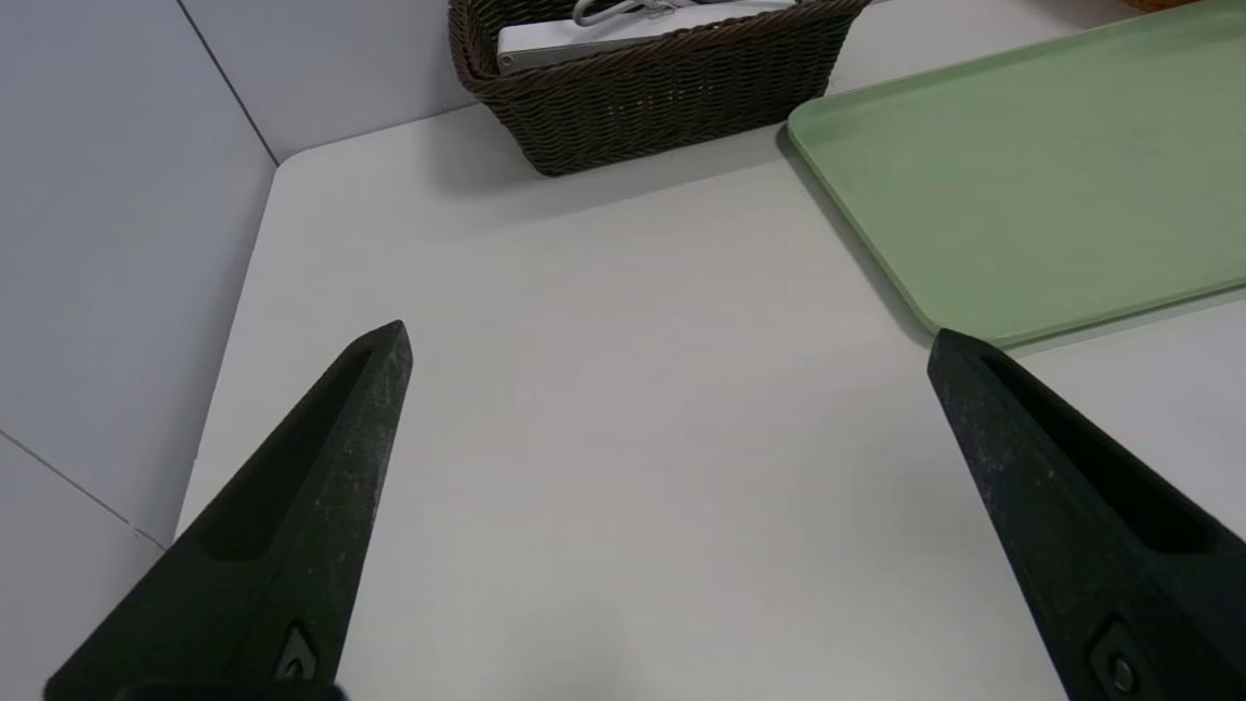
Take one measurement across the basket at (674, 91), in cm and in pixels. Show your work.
Actual size ≈ 26.5 cm
Edges: (457, 74), (829, 74)
Apparent size = 829 - 457 = 372 px
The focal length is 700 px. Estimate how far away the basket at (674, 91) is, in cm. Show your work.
Distance from the camera = focal length * actual size / apparent size = 700 * 26.5 / 372 = 49.9 cm
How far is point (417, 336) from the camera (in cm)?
44.6
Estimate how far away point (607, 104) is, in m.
0.484
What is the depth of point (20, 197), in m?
0.344
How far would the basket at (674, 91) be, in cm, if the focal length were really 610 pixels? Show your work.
Distance from the camera = focal length * actual size / apparent size = 610 * 26.5 / 372 = 43.5 cm
